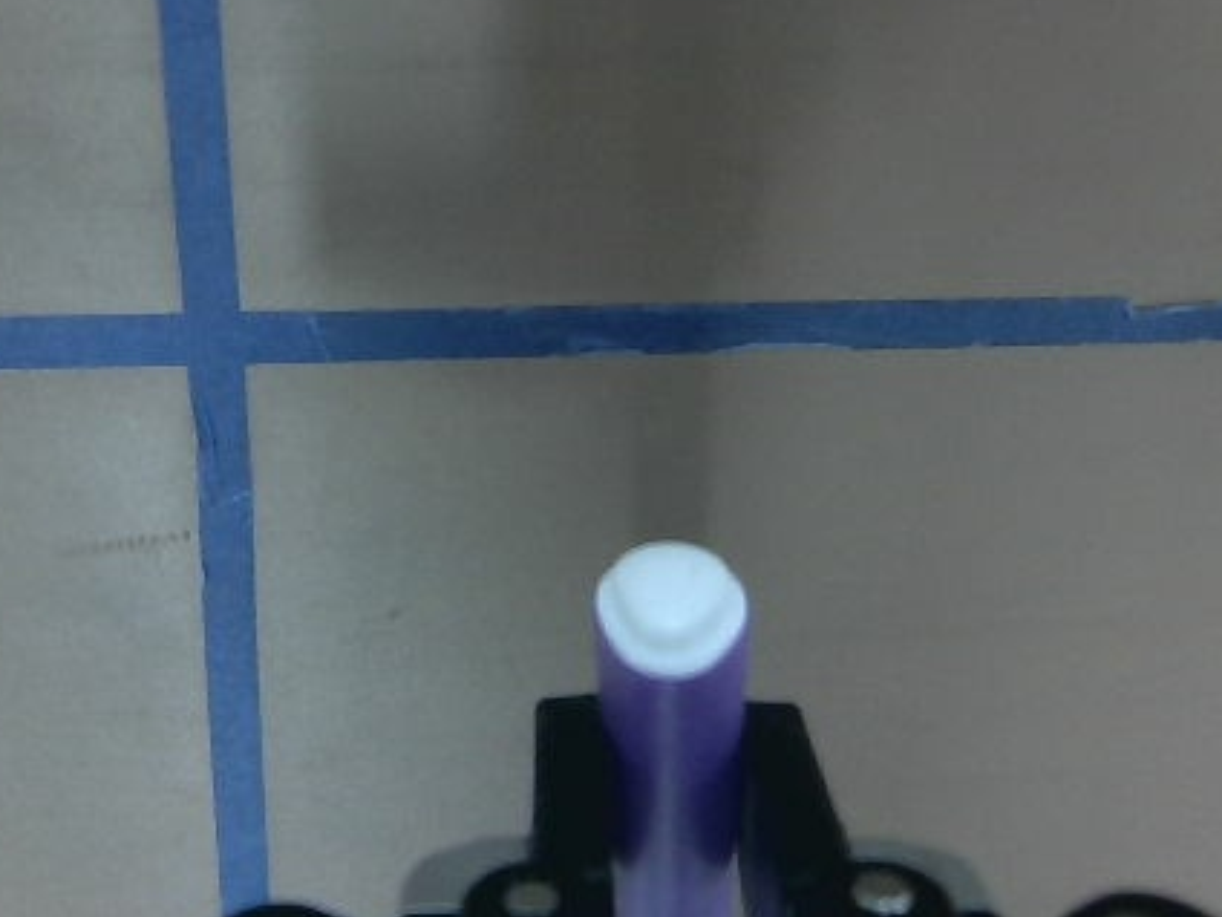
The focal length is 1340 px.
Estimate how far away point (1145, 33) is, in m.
0.248
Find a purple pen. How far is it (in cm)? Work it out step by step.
Location: (667, 601)
Edges: (618, 767), (739, 767)
Span in the image = 739 - 618 = 121 px
Physical span ~ 1.3 cm
Distance = focal length * physical span / span in the image = 1340 * 1.3 / 121 = 14.4 cm
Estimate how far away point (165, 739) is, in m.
0.266
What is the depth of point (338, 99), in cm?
23.3
